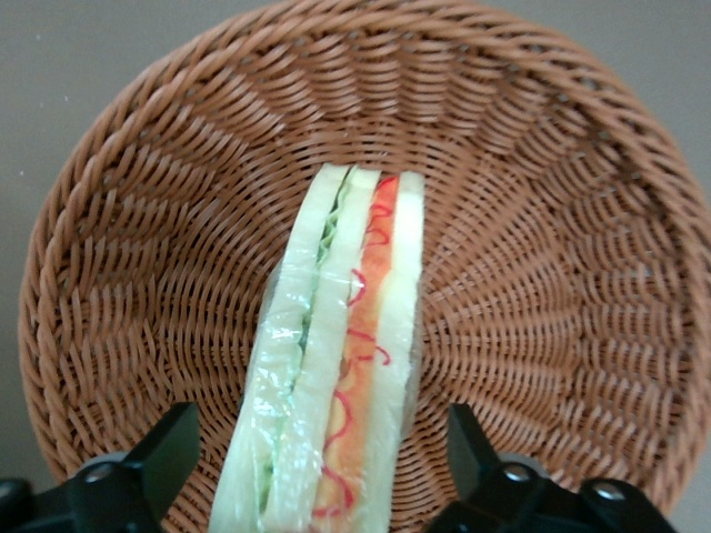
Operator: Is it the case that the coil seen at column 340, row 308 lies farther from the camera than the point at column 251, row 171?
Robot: no coil in view
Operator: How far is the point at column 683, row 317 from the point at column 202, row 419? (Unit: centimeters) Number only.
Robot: 23.1
